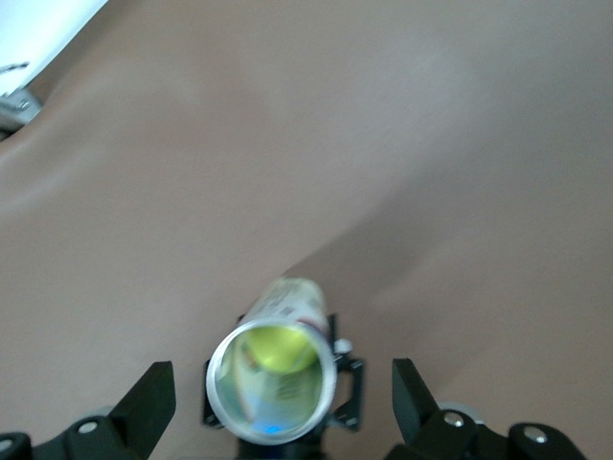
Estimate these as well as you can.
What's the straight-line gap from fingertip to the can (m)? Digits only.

0.11

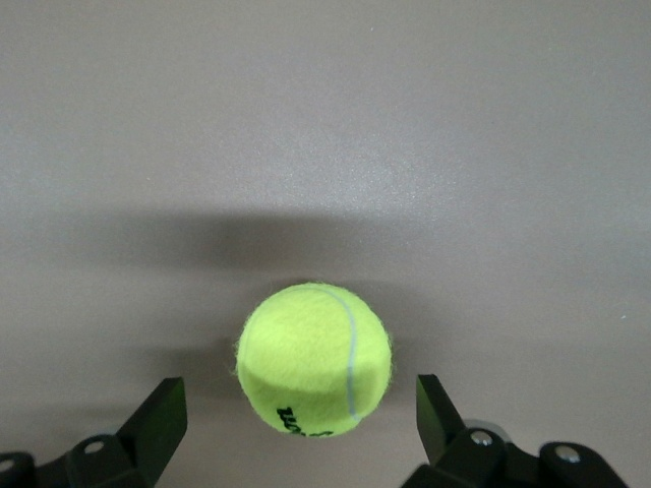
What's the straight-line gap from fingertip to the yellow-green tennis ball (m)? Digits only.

0.02

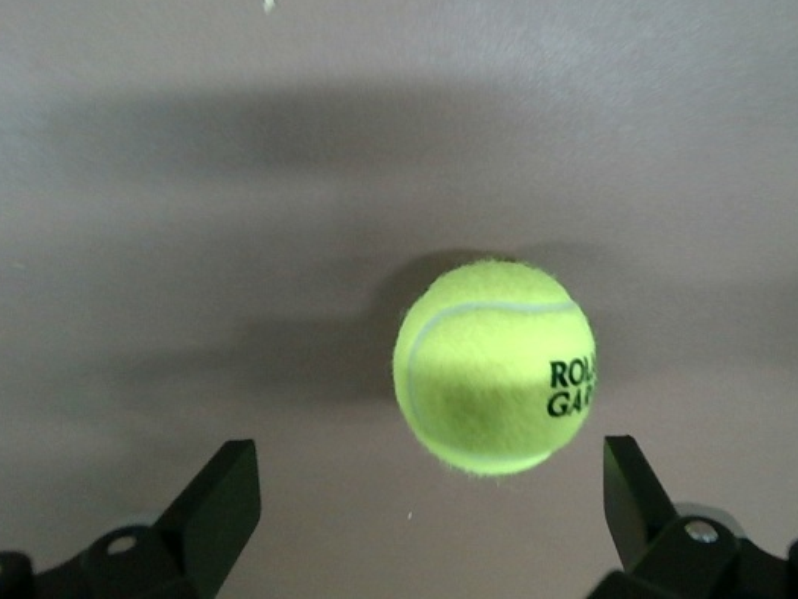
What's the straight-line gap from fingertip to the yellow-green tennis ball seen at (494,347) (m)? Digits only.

0.03

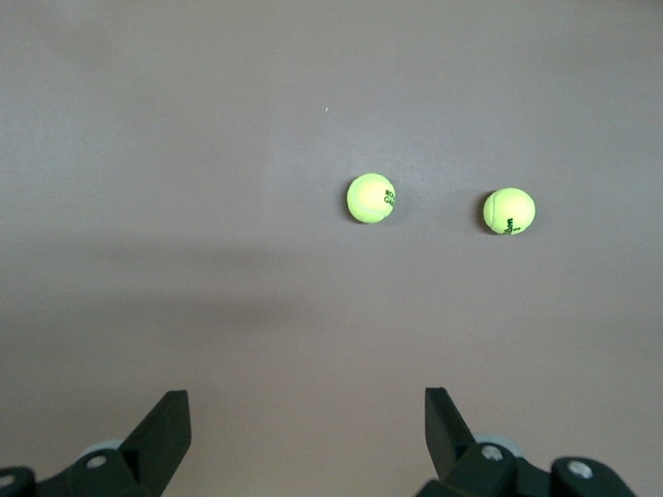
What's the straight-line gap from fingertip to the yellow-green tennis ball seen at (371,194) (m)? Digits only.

0.40

